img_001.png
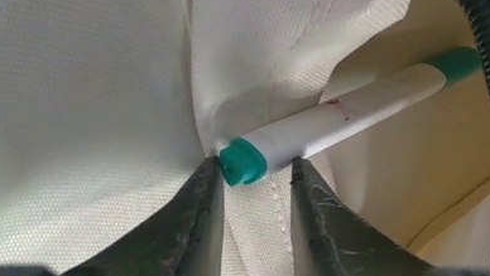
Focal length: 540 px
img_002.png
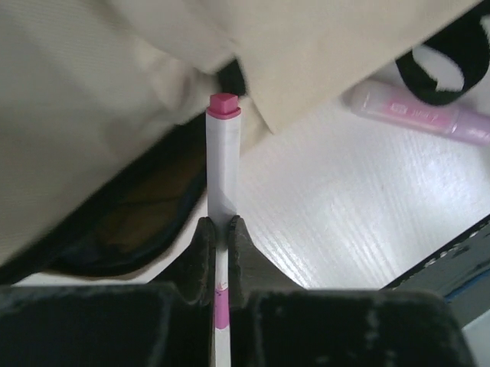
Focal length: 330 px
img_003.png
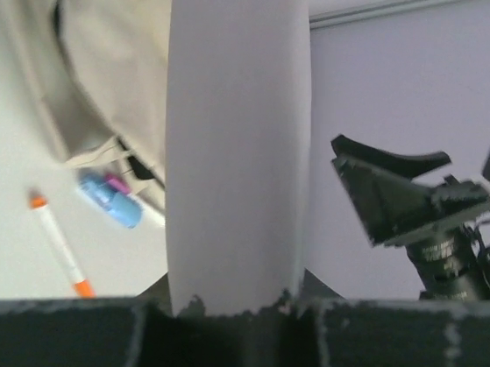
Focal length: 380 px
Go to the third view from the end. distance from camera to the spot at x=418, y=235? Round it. about 24 centimeters
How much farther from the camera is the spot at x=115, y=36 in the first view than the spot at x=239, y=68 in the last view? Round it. 6 centimeters
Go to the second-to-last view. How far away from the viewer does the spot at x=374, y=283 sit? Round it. about 30 centimeters
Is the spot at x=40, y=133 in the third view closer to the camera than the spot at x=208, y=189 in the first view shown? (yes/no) no
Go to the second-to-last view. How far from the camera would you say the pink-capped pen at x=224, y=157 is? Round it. about 12 centimeters
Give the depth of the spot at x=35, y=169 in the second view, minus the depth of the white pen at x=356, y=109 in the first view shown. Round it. -3 centimeters
